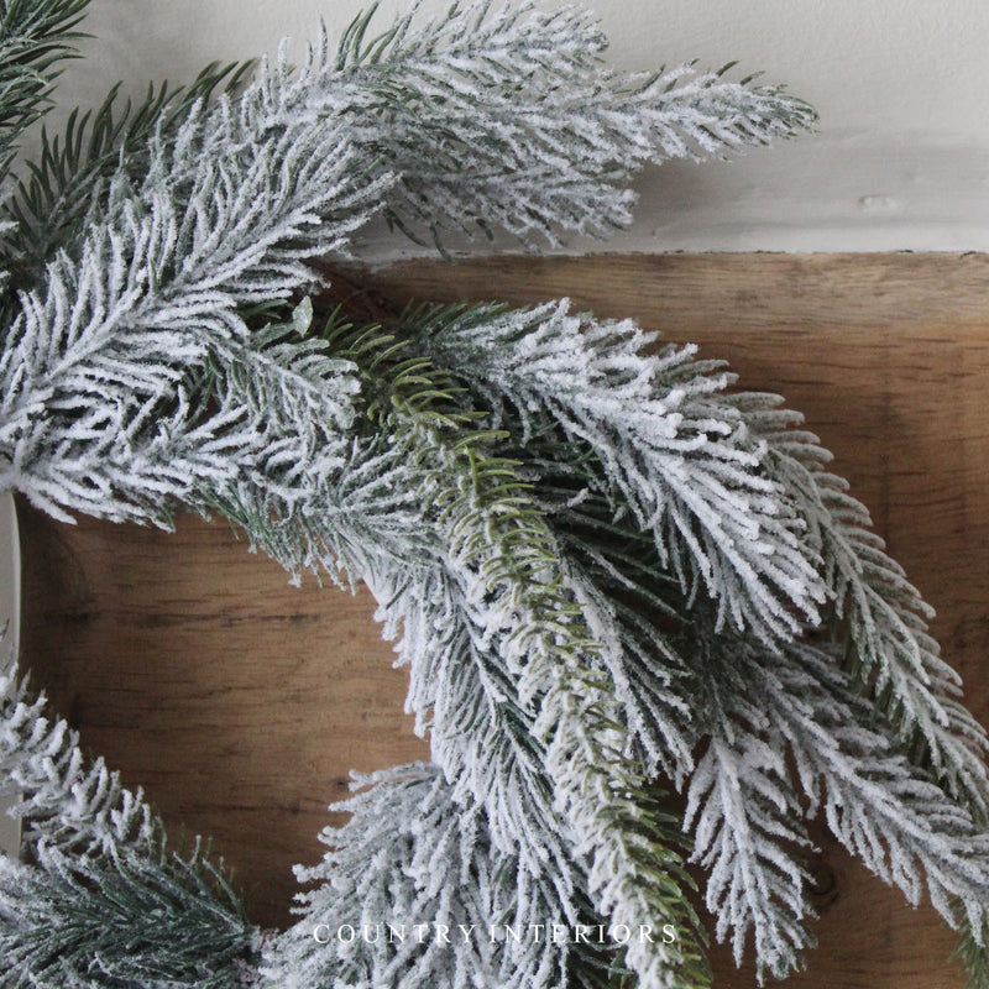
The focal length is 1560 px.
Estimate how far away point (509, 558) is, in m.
0.398
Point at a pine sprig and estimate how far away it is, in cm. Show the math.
Position in the image: (644, 445)
Edge pixels: (437, 308), (819, 601)
Size in pixels = √((819 - 437)² + (601 - 308)²) = 481 px
Actual size ≈ 14.0 cm
Depth = focal length · actual size / size in pixels = 1560 · 14.0 / 481 = 45.4 cm
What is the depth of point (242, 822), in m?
0.533
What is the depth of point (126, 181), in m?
0.469
